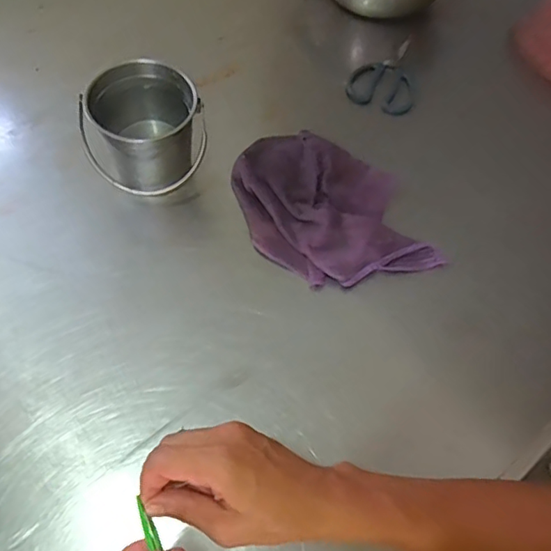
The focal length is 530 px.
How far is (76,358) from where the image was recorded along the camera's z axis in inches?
24.63

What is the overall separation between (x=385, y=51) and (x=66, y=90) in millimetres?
565

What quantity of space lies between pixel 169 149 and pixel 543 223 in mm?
1145

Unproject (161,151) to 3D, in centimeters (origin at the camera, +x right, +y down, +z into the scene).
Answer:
(-14.8, -16.2, 69.1)

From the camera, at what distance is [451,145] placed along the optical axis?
1.395 metres

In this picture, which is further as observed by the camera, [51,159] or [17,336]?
[51,159]

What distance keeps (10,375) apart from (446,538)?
49.7cm

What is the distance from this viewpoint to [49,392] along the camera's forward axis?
607 millimetres

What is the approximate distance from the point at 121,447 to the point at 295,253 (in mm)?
318

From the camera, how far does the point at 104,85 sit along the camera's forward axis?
0.651m

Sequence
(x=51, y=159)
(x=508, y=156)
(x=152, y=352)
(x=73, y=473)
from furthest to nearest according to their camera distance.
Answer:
(x=508, y=156) > (x=51, y=159) > (x=152, y=352) > (x=73, y=473)

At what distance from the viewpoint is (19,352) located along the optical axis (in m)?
0.627

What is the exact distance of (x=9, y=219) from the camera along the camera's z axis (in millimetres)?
712

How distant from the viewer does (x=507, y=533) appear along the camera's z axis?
14.45 inches

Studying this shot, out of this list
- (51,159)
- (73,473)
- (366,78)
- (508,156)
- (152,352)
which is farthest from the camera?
(508,156)

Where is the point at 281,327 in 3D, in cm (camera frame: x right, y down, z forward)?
(0.7, 6.6, 67.6)

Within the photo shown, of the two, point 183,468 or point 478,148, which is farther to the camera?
point 478,148

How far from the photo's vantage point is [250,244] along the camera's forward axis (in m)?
0.727

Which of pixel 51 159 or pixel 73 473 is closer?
pixel 73 473

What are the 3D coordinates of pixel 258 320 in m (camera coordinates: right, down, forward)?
(-0.021, 0.057, 0.667)

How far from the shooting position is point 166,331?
643 mm

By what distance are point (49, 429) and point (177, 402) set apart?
0.468 feet

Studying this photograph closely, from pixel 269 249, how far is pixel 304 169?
0.126 m
